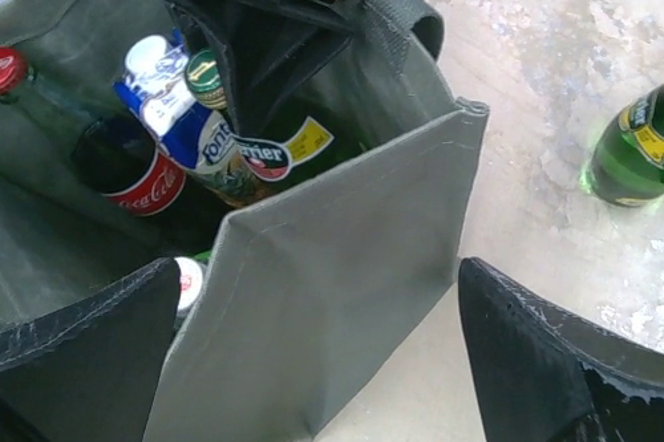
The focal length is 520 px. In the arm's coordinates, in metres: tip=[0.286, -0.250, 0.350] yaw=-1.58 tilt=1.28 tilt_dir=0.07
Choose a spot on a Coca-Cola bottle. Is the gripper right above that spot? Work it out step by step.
Coca-Cola bottle: at (110, 153)
Where the gripper would land: (419, 373)
Gap right in the image: about -0.186 m
Gap up in the image: about 0.128 m
Image right, in the arm's axes = (cos(yaw), sin(yaw)) = (cos(-1.58), sin(-1.58)) = (-0.009, -1.000)
Image up, in the arm's axes = (-sin(yaw), cos(yaw)) = (1.000, -0.009)
Move = gap right * image right + gap up * image up = -0.186 * (-0.009, -1.000) + 0.128 * (1.000, -0.009) = (0.130, 0.185) m
Target = tip + move = (0.286, -0.250) + (0.130, 0.185) = (0.416, -0.065) m
Length of the move = sqrt(0.130^2 + 0.185^2) = 0.226 m
Lined up (within 0.02 m)? 0.226 >= 0.02, so no
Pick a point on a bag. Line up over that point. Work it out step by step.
Bag: at (327, 271)
Where the gripper would land: (419, 373)
Gap right in the image: about -0.022 m
Gap up in the image: about 0.027 m
Image right, in the arm's axes = (cos(yaw), sin(yaw)) = (cos(-1.58), sin(-1.58)) = (-0.009, -1.000)
Image up, in the arm's axes = (-sin(yaw), cos(yaw)) = (1.000, -0.009)
Move = gap right * image right + gap up * image up = -0.022 * (-0.009, -1.000) + 0.027 * (1.000, -0.009) = (0.027, 0.022) m
Target = tip + move = (0.286, -0.250) + (0.027, 0.022) = (0.313, -0.228) m
Length of the move = sqrt(0.027^2 + 0.022^2) = 0.035 m
Lined up already (within 0.02 m)? 0.035 >= 0.02, so no
